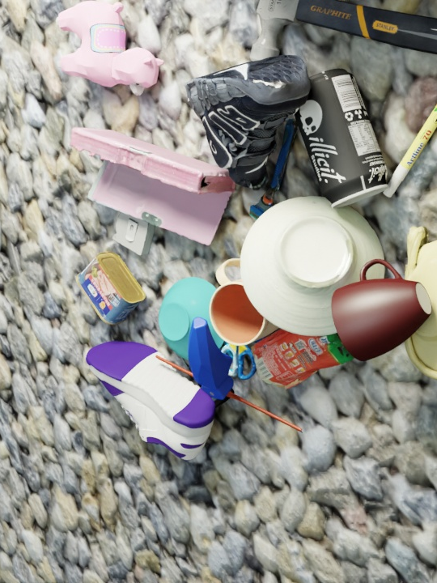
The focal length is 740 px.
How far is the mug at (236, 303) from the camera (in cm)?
96.4
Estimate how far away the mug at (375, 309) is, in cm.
81.4
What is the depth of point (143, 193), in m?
0.981
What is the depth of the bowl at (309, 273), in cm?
87.6
